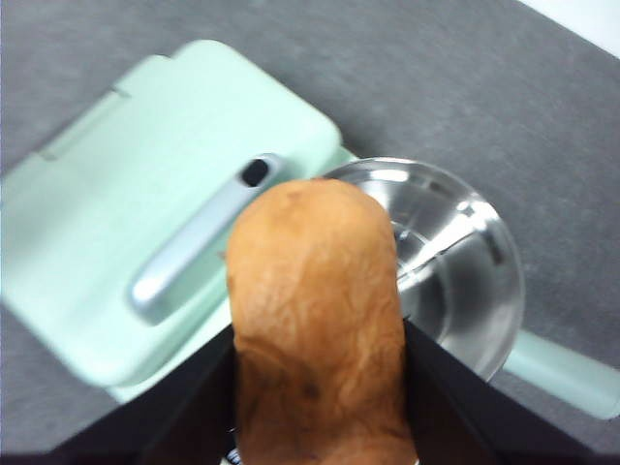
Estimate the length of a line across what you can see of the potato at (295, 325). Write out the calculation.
Physical size ≈ 3.9 cm
Endpoints: (233, 330), (402, 319)
Size in the image = √((402 − 233)² + (330 − 319)²) = 169 px
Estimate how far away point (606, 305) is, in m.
0.401
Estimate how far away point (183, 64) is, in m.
0.363
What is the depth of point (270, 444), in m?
0.091
